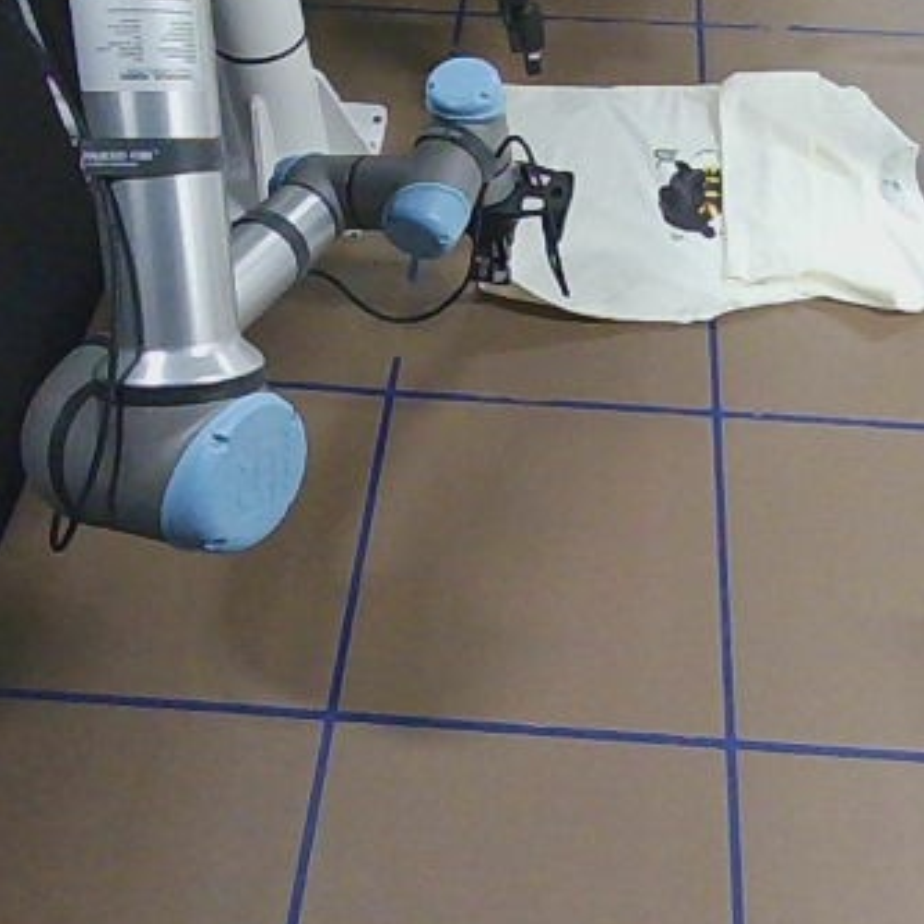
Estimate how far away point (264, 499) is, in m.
0.727
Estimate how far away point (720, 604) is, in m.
1.092
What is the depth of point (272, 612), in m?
1.085
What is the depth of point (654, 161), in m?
1.491
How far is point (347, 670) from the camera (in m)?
1.050
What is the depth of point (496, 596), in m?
1.097
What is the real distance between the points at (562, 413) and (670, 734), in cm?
40.1
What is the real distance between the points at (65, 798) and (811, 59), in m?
1.468
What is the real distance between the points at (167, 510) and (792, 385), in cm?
81.7
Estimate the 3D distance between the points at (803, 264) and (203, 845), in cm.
98.3
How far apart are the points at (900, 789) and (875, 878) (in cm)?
8.8
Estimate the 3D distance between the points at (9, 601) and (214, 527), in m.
0.542
